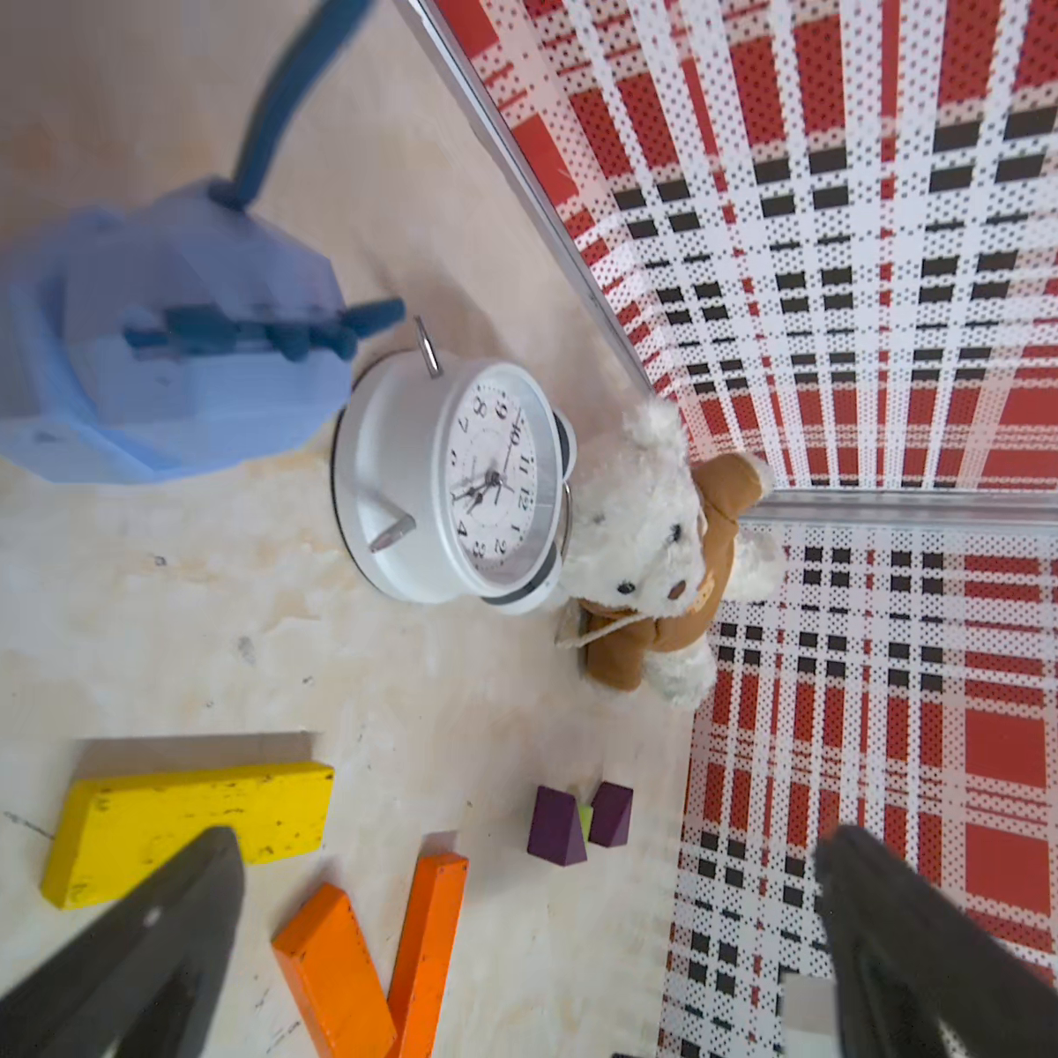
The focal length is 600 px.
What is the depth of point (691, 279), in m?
0.51
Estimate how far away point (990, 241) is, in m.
0.40
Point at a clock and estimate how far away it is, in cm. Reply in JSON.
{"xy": [452, 443], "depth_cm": 25.1}
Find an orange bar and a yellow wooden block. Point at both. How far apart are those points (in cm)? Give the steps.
Orange bar: pixel (323, 957), depth ≈ 24.0 cm
Yellow wooden block: pixel (129, 821), depth ≈ 17.4 cm
Offset across the image ≈ 8.9 cm
Depth offset = 24.0 − 17.4 = 6.6 cm
Distance = √(offset across the image² + depth offset²) = √(8.9² + 6.6²) = 11.1 cm
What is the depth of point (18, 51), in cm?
15.6
